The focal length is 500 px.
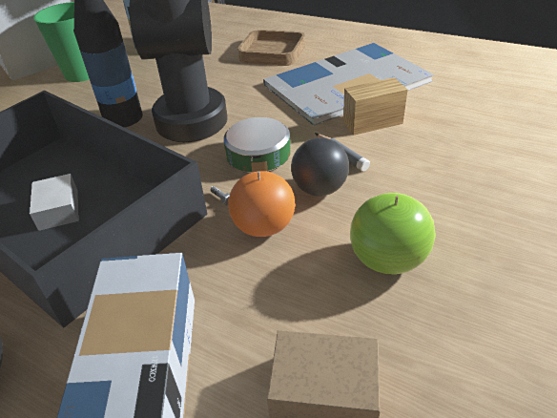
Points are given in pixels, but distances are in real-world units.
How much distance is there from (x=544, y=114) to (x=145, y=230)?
1.801 feet

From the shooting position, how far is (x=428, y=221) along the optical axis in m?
0.465

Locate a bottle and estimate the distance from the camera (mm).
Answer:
(101,44), 654 mm

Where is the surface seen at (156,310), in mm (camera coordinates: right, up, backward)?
(-97, -81, -391)

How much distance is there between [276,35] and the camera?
920 millimetres

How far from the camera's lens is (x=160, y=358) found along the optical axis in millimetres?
358

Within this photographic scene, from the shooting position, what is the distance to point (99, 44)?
0.653 meters

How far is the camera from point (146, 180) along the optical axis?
0.623 m

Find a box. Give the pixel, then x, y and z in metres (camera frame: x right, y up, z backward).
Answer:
[126,392], at (-0.106, -0.128, -0.338)

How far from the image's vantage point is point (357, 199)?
586mm

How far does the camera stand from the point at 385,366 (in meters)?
0.422

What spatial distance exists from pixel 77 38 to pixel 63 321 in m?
0.387

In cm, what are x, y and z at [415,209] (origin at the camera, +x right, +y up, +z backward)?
(12.4, -0.1, -46.4)

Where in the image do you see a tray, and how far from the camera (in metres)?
[272,45], 0.913 metres

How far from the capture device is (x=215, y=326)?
18.12 inches
